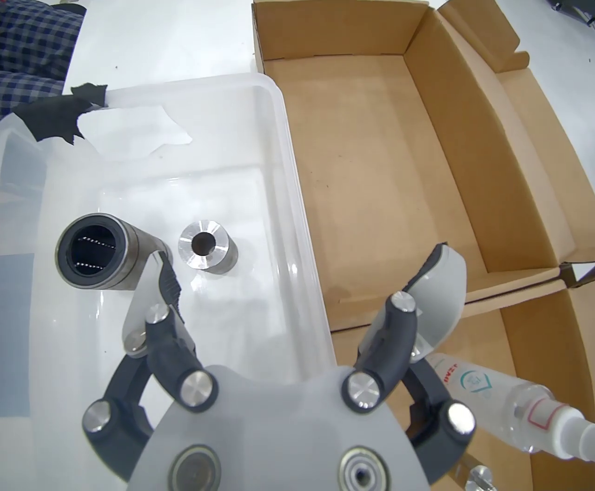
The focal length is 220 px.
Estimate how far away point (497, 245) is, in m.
0.21
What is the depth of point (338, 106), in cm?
26.0
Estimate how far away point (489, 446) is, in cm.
18.0
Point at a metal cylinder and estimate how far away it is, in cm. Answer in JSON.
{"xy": [102, 251], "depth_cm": 17.2}
